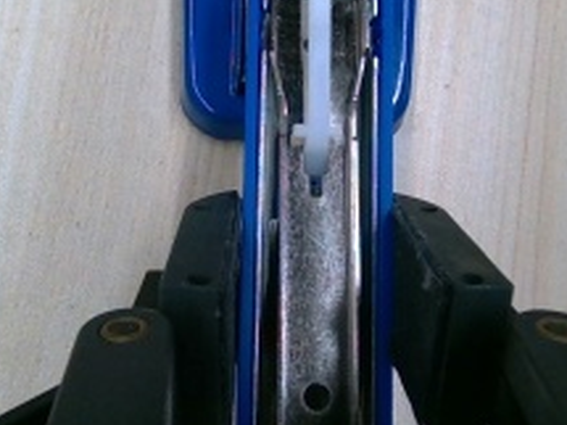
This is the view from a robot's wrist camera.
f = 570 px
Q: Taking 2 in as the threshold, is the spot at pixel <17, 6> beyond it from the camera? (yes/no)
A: yes
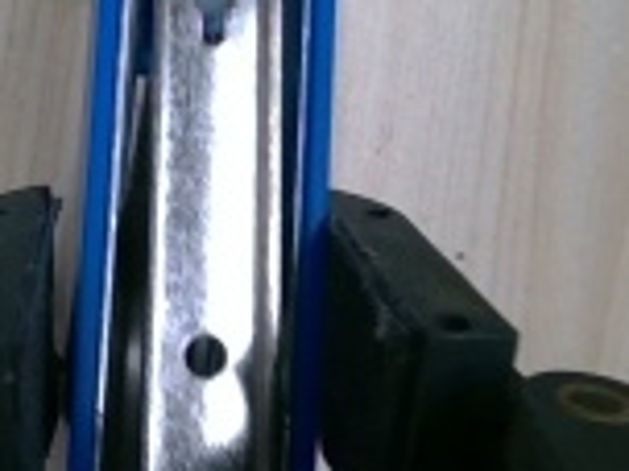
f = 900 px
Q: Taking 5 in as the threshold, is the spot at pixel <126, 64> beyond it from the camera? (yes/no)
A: no
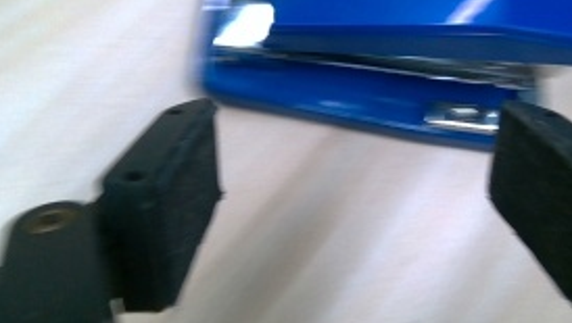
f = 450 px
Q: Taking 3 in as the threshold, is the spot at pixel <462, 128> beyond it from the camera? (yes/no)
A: yes
